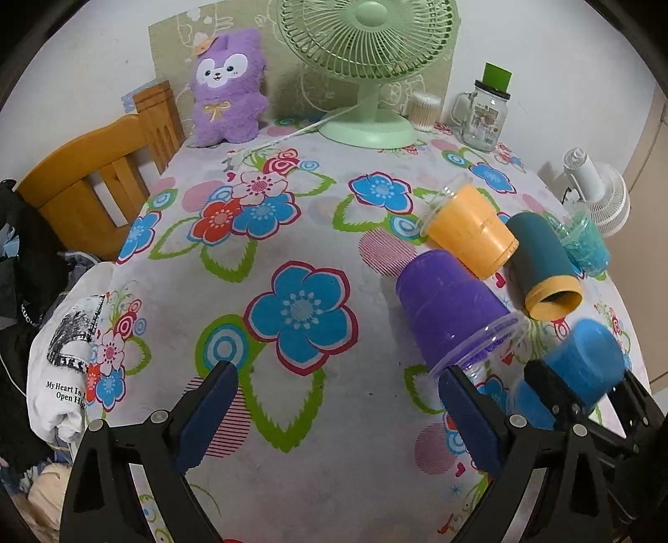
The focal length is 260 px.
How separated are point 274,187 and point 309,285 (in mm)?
150

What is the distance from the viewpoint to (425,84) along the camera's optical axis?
15.24 inches

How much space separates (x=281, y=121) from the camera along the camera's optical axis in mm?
409

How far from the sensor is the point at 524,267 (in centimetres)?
19.5

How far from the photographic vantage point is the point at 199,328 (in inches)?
7.25

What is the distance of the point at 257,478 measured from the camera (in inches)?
5.08

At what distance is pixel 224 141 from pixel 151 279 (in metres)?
0.301

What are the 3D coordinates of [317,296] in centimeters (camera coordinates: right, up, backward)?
(-1.5, -0.4, -20.5)

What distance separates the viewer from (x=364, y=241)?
23.8 cm

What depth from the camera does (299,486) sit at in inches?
5.04

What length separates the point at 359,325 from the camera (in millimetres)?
192

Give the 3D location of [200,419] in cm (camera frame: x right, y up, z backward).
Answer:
(-4.8, -4.5, -7.3)

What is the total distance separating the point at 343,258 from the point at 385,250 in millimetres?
40

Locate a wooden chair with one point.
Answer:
(96, 188)

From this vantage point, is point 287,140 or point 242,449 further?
point 287,140

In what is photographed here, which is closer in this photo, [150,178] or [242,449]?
[242,449]

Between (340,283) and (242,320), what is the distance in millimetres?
84

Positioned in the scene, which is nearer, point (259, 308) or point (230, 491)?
point (230, 491)
